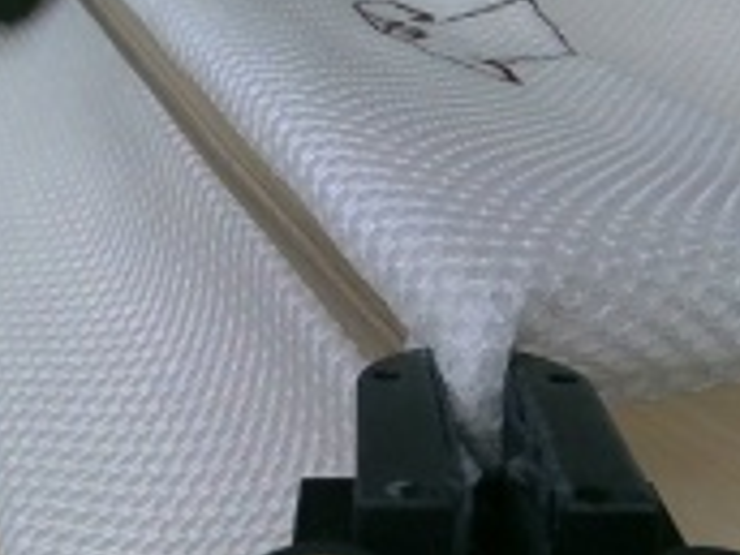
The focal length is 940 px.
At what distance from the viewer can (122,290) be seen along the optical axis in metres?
0.211

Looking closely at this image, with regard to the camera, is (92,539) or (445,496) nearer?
(445,496)

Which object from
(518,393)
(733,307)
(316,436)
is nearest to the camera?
(518,393)

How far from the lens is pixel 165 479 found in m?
0.170

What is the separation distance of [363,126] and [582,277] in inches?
2.38

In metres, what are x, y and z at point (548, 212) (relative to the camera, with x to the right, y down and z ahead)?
(0.029, -0.010, 0.151)

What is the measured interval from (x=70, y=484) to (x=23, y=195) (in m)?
0.095

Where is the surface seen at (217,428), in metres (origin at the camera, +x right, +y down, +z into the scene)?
(-0.029, 0.029, 0.175)

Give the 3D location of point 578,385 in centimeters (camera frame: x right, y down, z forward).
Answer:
(2.1, 1.1, 9.4)

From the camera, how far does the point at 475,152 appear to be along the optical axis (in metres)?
0.174

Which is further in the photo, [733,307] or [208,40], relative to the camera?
[208,40]

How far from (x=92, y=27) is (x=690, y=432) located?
0.648 feet

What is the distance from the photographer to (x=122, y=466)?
17.6 centimetres

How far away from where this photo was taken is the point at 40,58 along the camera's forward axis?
10.93 inches

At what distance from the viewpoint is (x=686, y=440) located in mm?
190

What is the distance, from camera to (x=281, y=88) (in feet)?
0.625

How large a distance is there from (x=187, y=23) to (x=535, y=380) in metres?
0.159

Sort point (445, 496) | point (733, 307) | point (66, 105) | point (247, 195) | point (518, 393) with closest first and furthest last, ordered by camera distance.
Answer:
point (445, 496) < point (518, 393) < point (733, 307) < point (247, 195) < point (66, 105)

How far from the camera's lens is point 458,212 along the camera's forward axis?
0.468 feet

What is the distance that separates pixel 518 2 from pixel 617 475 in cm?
23.3

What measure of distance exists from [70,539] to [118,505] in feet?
0.037

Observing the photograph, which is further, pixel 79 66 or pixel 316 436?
pixel 79 66

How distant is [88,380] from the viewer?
0.645ft
